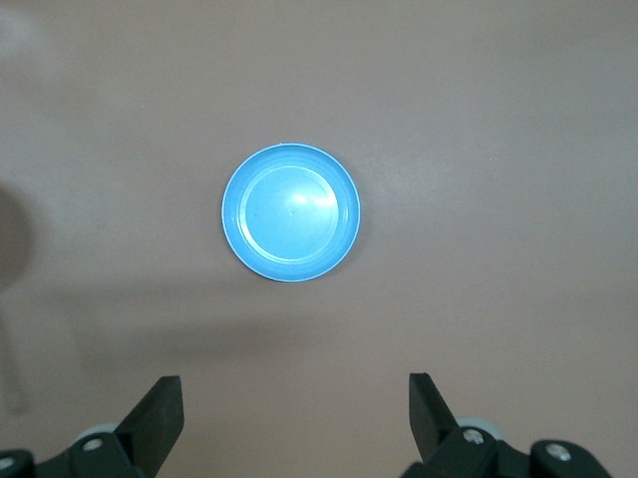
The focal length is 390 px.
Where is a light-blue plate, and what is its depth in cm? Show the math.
Pixel: (291, 209)
Endpoints: (221, 212), (359, 212)
Apparent span = 359 - 221 = 138 px
Physical span: about 19.8 cm
Depth = focal length * physical span / apparent span = 390 * 19.8 / 138 = 56.0 cm
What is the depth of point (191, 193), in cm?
57.0
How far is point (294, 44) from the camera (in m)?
0.562
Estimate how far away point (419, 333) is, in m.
0.588
